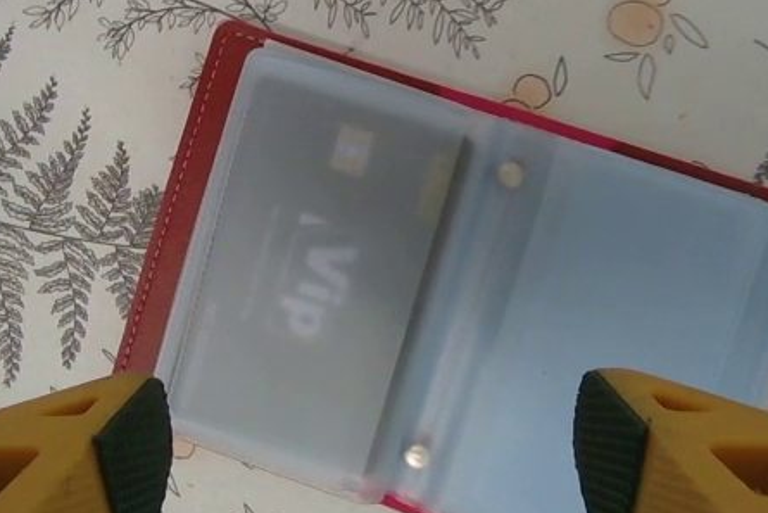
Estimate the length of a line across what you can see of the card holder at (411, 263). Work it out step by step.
Real size ≈ 9.7 cm
Opposite edges: (425, 511), (547, 131)
Size in the image = sqrt((547 - 425)^2 + (511 - 131)^2) = 399 px
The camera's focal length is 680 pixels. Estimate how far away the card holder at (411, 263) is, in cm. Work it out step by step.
Depth = focal length * real size / size in the image = 680 * 9.7 / 399 = 16.5 cm
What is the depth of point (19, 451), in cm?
7.0
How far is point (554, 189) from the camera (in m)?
0.161
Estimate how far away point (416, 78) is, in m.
0.170
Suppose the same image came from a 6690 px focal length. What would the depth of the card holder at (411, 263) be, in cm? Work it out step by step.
Depth = focal length * real size / size in the image = 6690 * 9.7 / 399 = 162.6 cm
